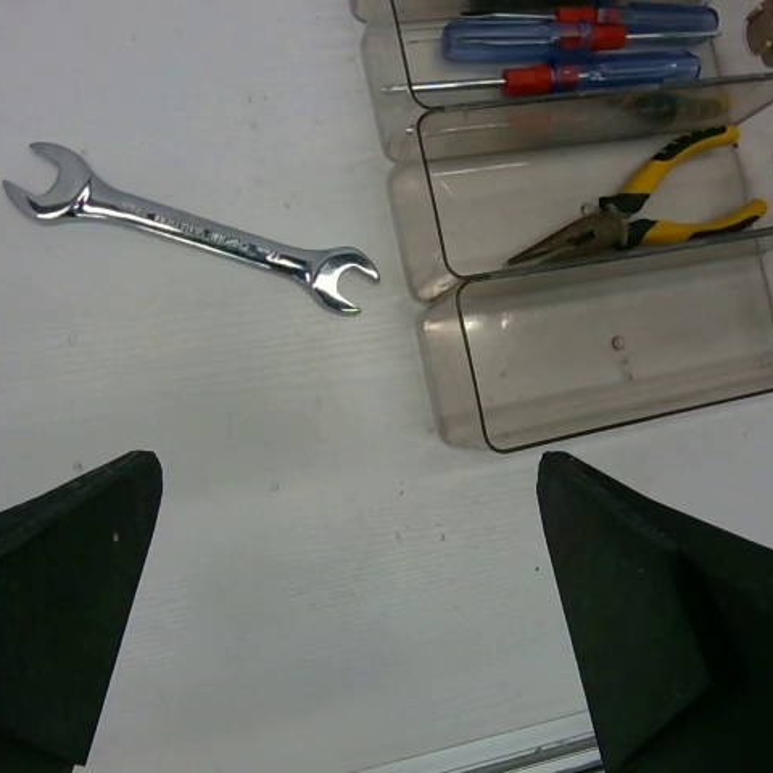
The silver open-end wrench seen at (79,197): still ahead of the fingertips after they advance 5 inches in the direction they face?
Yep
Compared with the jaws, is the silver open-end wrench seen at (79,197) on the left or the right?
left
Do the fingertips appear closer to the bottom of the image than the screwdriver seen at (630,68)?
Yep
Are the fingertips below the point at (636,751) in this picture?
Nope
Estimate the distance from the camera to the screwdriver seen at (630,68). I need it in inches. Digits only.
13.6
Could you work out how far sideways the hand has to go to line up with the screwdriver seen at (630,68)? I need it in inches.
5.9 right
